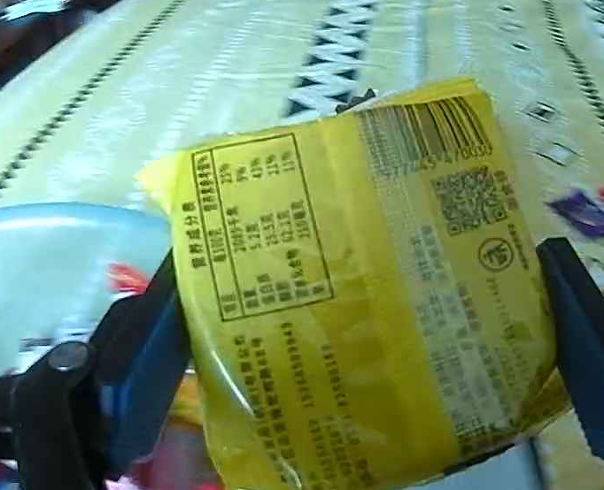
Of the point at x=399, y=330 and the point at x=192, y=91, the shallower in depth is the point at x=399, y=330.
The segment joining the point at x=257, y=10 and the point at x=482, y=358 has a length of 936 millimeters.
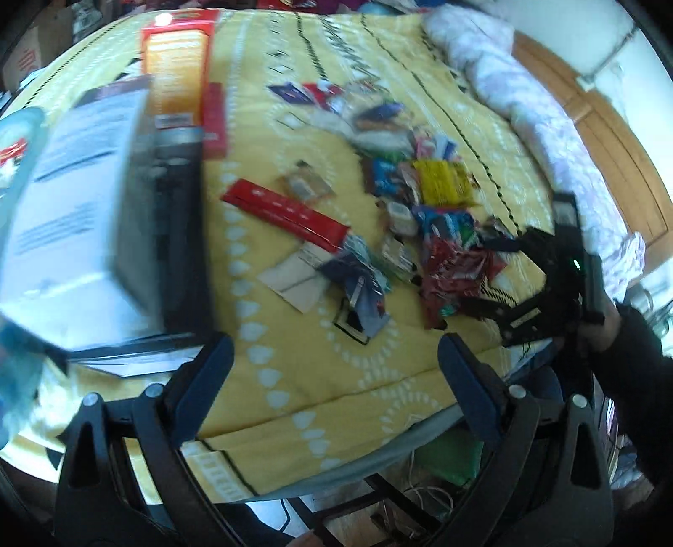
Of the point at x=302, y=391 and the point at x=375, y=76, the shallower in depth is the point at x=302, y=391.
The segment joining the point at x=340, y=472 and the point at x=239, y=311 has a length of 163 millimeters.
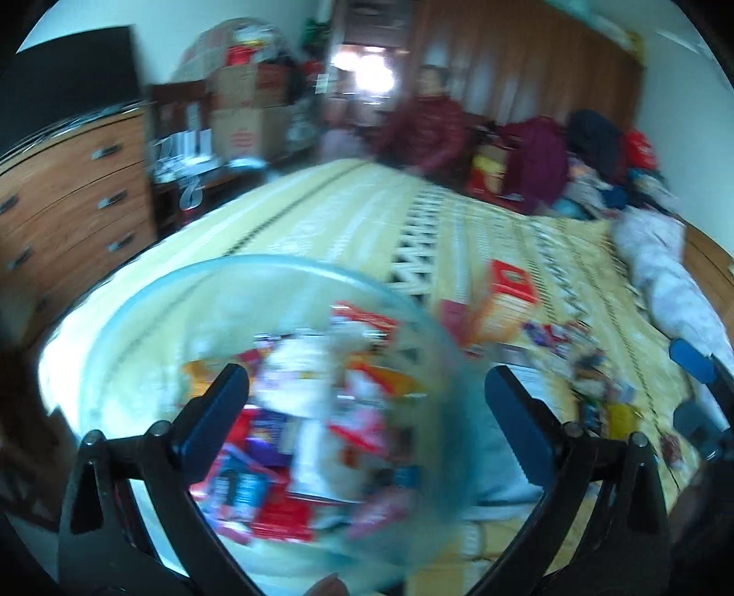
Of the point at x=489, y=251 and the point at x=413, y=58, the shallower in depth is the point at x=489, y=251.
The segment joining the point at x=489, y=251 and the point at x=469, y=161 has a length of 1082 millimeters.
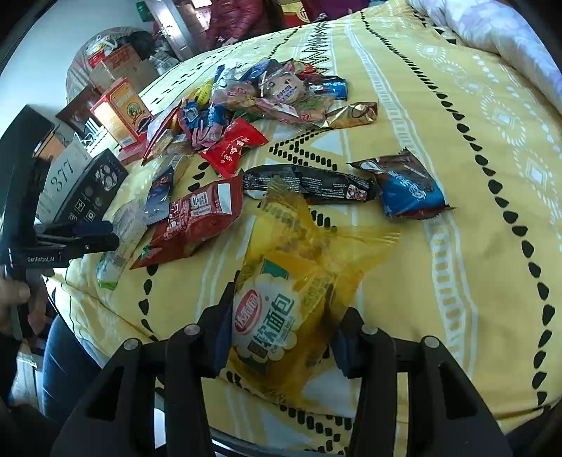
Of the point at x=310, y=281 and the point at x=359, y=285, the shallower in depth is the point at x=310, y=281.
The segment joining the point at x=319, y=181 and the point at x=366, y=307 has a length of 96 millimeters.
